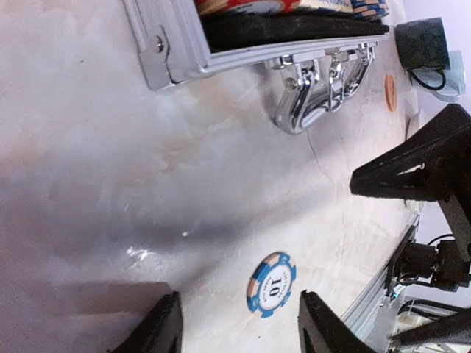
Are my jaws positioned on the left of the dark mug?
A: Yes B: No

A

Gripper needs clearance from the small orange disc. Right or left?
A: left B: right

A

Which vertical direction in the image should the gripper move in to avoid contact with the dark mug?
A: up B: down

B

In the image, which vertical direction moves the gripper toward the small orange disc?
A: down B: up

B

